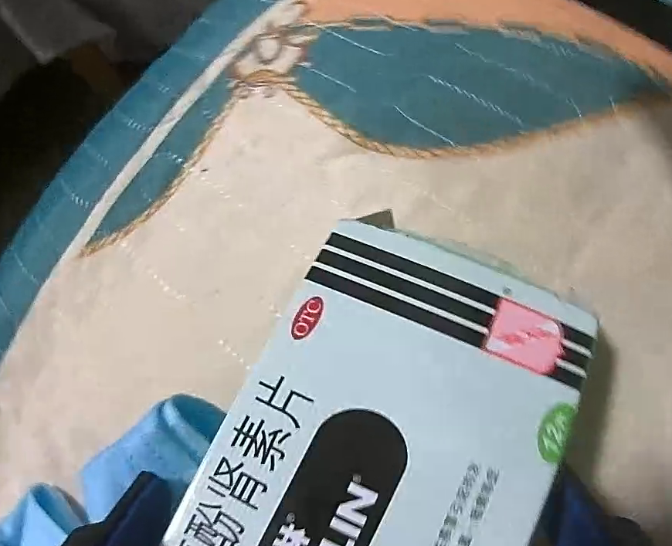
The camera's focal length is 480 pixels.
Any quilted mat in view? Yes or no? Yes
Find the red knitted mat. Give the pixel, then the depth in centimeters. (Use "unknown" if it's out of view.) unknown
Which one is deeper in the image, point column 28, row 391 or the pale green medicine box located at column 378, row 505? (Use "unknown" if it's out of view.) Point column 28, row 391 is the more distant one.
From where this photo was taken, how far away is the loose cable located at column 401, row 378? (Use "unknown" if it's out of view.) unknown
